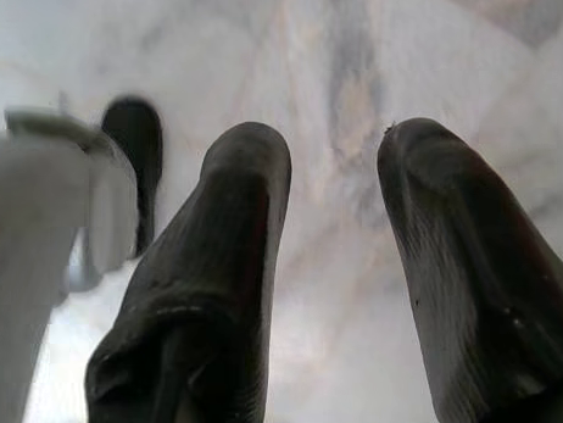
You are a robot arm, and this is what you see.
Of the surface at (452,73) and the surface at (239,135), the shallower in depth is the surface at (239,135).
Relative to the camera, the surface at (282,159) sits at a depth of 91 millimetres.
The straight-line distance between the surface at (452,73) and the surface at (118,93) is 418 millimetres.
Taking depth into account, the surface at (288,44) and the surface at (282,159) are 542 millimetres apart.
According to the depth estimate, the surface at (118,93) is 585 millimetres from the camera.
